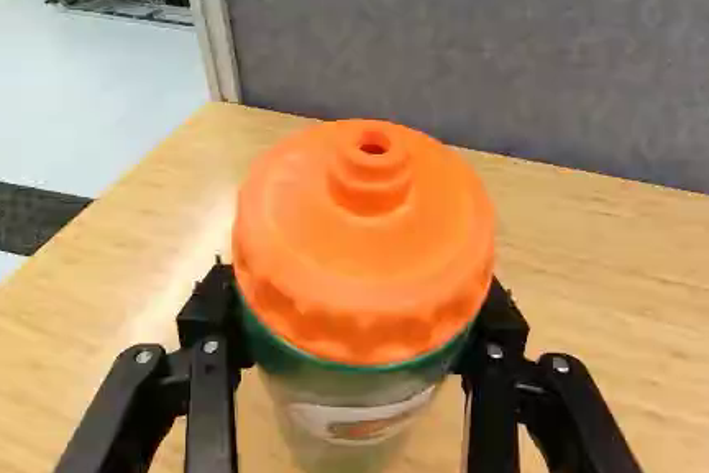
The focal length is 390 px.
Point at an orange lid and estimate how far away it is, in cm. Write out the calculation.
Pixel: (363, 225)
Endpoints: (233, 243), (493, 243)
Apparent span = 493 - 233 = 260 px
Real span ~ 6.4 cm
Distance = focal length * real span / apparent span = 390 * 6.4 / 260 = 9.6 cm
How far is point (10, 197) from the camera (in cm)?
139.9
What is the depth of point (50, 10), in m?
2.854
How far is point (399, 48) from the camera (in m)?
0.478
